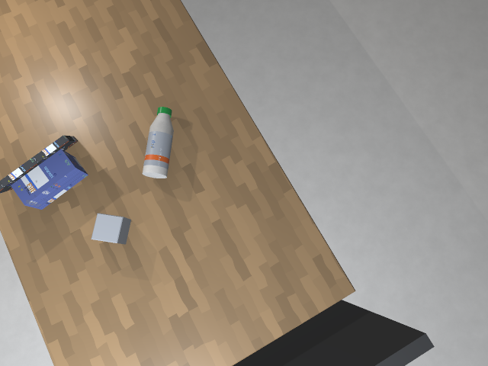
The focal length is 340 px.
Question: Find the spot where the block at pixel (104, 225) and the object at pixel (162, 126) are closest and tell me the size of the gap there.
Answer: roughly 9.4 cm

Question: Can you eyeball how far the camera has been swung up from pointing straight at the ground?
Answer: roughly 13°

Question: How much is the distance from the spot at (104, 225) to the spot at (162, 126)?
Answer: roughly 22.6 cm

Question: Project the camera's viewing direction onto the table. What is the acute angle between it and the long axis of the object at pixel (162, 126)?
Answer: roughly 6°

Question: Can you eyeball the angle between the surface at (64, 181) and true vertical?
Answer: roughly 1°

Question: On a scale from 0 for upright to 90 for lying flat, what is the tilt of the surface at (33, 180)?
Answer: roughly 90°

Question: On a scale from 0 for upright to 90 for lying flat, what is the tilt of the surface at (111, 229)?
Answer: roughly 90°

